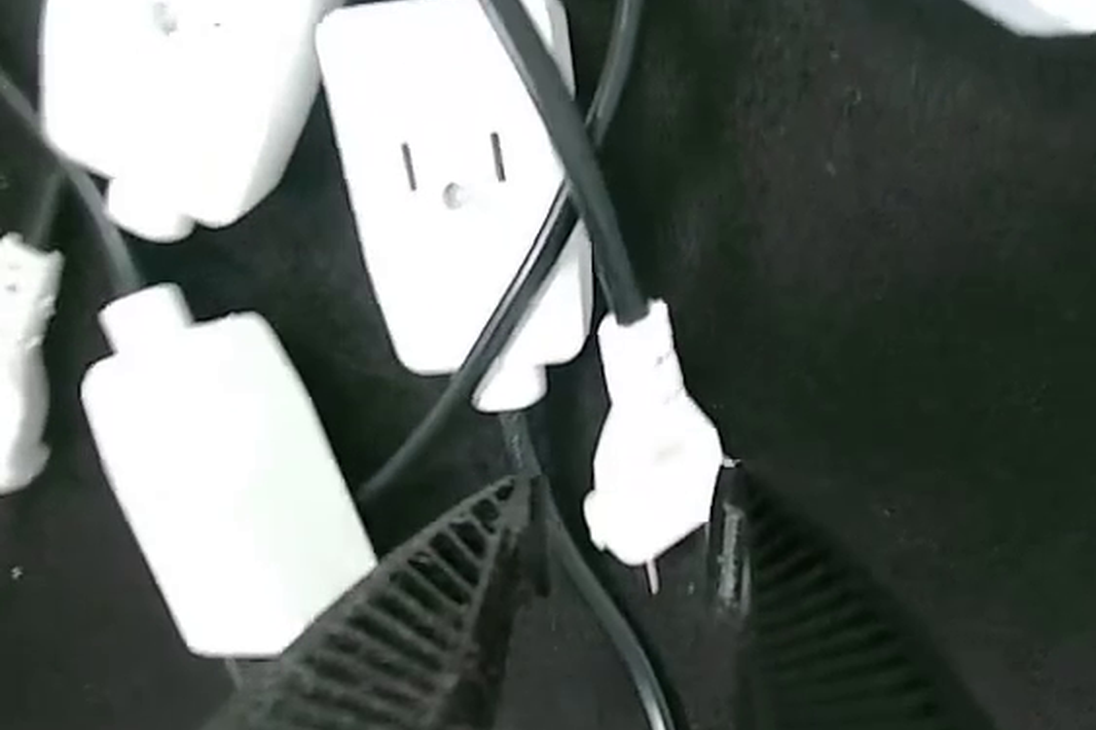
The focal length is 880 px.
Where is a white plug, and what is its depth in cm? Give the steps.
Position in the image: (180, 47)
Endpoints: (43, 85), (318, 85)
Span in pixels = 318 - 43 = 275 px
True span: about 3.5 cm
Distance = focal length * true span / span in pixels = 880 * 3.5 / 275 = 11.2 cm
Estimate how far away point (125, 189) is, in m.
0.12
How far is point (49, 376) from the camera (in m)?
0.15
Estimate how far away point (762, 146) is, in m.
0.13
